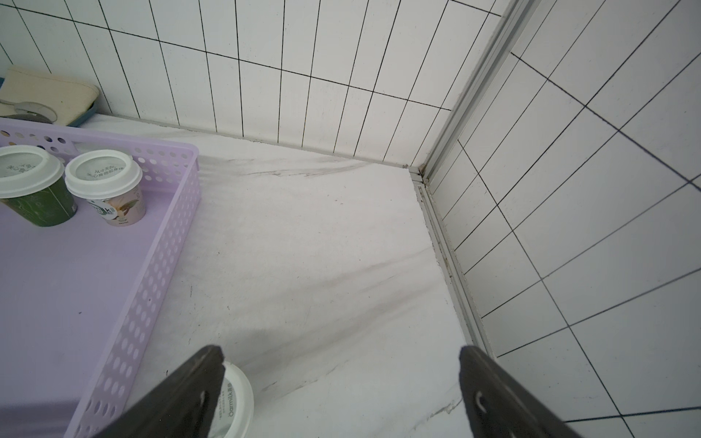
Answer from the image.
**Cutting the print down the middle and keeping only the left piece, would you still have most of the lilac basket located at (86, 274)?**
Yes.

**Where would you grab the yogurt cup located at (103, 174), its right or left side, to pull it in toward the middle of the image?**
Right.

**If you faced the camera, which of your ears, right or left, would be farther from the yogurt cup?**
Left.

